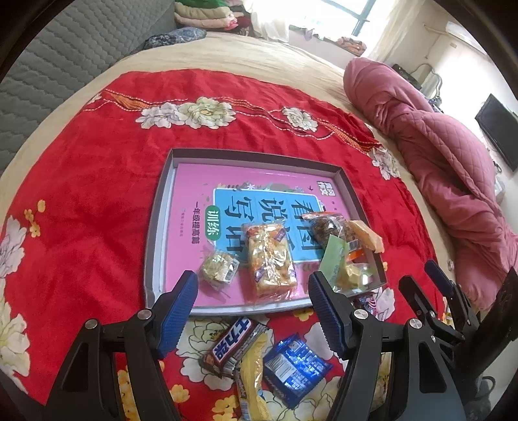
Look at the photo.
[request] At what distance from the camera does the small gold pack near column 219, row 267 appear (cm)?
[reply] 19.7 cm
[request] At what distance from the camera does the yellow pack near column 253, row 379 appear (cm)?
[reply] 15.2 cm
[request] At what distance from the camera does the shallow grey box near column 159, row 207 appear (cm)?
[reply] 22.5 cm
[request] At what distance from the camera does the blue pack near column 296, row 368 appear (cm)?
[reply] 16.5 cm
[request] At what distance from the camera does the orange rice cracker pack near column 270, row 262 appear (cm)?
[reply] 20.7 cm
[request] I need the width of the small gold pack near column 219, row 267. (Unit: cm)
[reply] 3.4 cm
